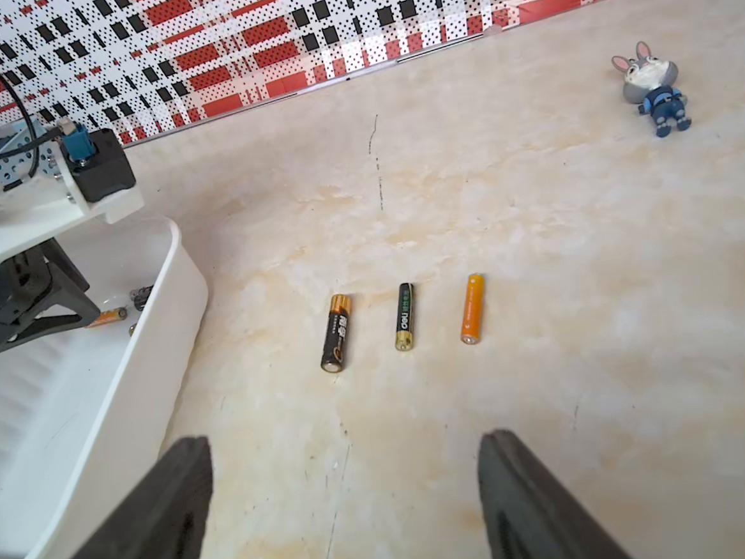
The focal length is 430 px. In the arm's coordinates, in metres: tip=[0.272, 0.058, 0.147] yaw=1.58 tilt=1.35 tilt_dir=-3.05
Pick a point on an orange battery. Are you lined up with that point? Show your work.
Orange battery: pixel (473, 310)
Where the gripper would land if lowered straight down: below the image
Gap right in the image ≈ 0.040 m
Gap up in the image ≈ 0.130 m
Image right, in the arm's axes = (cos(yaw), sin(yaw)) = (cos(1.58), sin(1.58)) = (-0.009, 1.000)
Image up, in the arm's axes = (-sin(yaw), cos(yaw)) = (-1.000, -0.009)
Move = gap right × image right + gap up × image up = 0.040 × (-0.009, 1.000) + 0.130 × (-1.000, -0.009) = (-0.130, 0.039) m
New position = tip + move = (0.272, 0.058) + (-0.130, 0.039) = (0.142, 0.097) m
Length of the move = √((-0.130)² + 0.039²) = 0.136 m
Lined up (within 0.02 m)? 0.136 ≥ 0.02, so no
